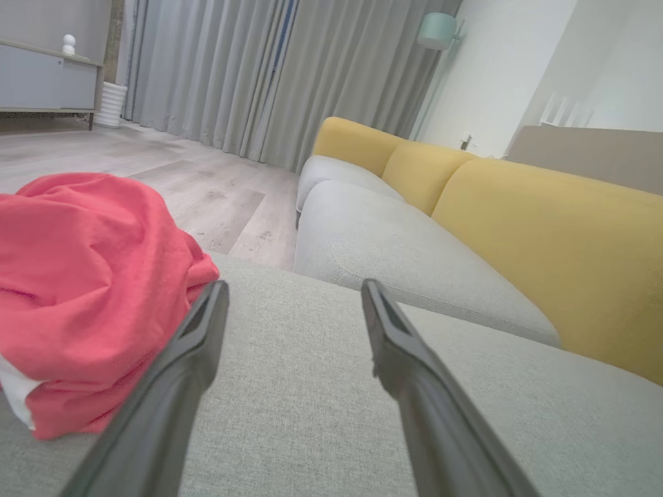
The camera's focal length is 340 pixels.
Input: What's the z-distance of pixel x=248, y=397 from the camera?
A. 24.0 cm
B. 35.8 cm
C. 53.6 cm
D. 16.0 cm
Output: A.
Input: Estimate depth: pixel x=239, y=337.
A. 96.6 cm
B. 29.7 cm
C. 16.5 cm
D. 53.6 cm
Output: B.
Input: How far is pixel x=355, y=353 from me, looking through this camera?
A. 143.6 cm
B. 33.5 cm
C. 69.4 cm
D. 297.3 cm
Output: B.
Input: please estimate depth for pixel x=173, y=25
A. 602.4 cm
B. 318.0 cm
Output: B.
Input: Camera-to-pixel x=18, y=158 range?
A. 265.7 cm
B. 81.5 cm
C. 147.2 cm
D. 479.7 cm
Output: C.
